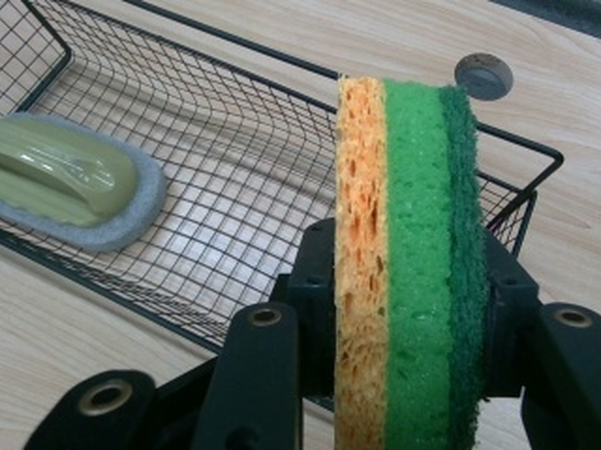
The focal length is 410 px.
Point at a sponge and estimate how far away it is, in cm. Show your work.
Location: (410, 270)
Edge pixels: (335, 263), (483, 263)
Span in the image = 483 − 335 = 148 px
Physical span ≈ 2.7 cm
Depth = focal length × physical span / span in the image = 410 × 2.7 / 148 = 7.5 cm
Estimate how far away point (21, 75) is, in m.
0.332
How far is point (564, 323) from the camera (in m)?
0.070
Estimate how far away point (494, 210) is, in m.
0.293
